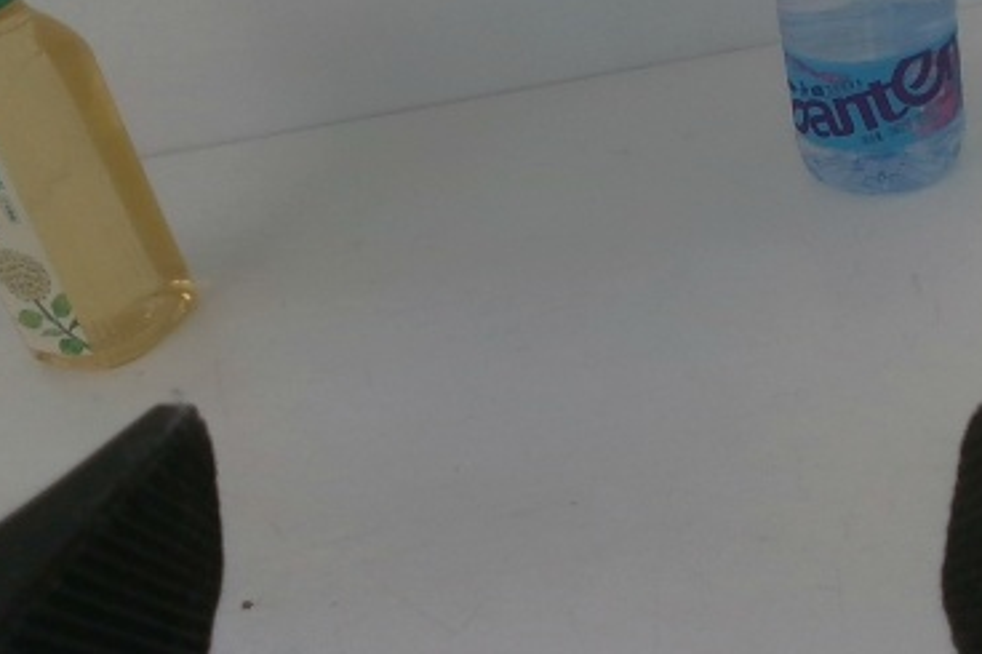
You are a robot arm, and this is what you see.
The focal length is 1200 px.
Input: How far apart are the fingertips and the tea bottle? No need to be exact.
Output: 38 cm
